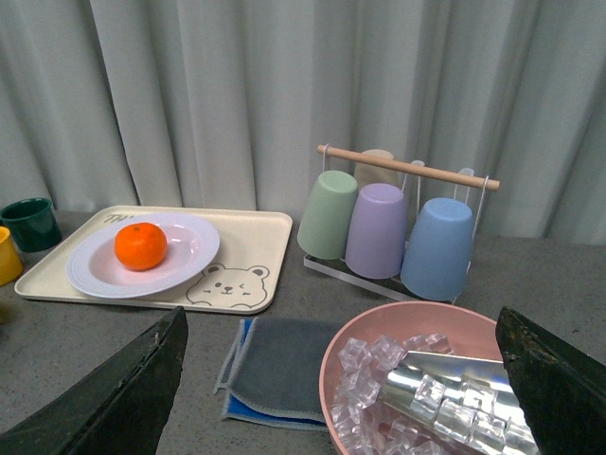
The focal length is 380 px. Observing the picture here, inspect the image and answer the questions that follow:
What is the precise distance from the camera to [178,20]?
568 millimetres

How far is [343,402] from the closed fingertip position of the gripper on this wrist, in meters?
0.249

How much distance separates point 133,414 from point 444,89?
2.159 ft

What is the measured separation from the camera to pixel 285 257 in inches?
24.45

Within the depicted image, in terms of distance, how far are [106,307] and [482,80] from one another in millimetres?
643

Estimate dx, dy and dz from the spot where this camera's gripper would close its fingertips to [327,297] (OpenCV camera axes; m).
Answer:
(0.026, 0.070, 0.437)

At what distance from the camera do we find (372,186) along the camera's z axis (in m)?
0.474

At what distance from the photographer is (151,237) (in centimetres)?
57.2

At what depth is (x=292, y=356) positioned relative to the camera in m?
0.429

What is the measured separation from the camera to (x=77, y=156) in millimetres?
690

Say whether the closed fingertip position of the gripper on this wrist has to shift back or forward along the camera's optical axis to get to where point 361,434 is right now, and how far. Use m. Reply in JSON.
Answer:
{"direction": "forward", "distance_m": 0.196}

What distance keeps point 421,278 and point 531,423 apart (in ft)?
1.224

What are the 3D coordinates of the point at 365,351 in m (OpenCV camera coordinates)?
(0.058, 0.111, 0.352)

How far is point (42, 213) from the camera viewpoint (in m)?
0.635

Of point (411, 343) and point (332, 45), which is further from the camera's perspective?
point (332, 45)

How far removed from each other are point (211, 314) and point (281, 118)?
1.103 feet

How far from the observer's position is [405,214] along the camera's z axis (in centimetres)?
46.3

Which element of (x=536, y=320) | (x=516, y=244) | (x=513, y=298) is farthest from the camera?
(x=516, y=244)

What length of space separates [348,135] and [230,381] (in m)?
0.436

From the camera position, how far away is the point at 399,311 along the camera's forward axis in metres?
0.377

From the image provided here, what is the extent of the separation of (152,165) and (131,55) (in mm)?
188

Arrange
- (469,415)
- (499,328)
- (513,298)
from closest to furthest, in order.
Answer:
(499,328), (469,415), (513,298)

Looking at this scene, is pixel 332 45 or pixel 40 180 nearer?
pixel 332 45

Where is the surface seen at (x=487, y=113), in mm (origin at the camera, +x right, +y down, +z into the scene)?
(284, -184, 579)

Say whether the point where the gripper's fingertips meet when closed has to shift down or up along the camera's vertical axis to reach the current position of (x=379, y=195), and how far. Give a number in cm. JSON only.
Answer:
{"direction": "up", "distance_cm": 6.6}

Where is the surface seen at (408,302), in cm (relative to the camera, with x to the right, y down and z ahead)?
(10.5, 7.1, 37.7)

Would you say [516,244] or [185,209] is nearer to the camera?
[516,244]
